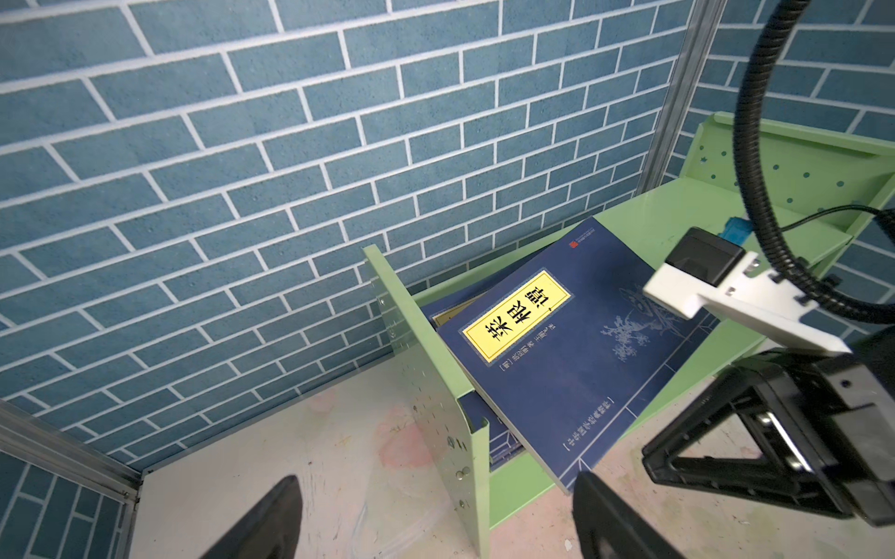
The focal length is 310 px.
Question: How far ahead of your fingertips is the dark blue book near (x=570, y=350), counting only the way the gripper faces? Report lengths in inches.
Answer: 5.3 in along the approach axis.

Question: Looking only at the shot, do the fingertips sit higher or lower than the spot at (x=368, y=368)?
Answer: In the shot, the fingertips appear lower than the spot at (x=368, y=368).

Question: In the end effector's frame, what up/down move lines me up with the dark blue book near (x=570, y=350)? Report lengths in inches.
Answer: It's 1.8 in down.

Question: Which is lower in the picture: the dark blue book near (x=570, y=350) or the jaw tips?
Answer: The jaw tips are lower in the picture.

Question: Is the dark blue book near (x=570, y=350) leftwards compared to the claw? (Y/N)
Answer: N

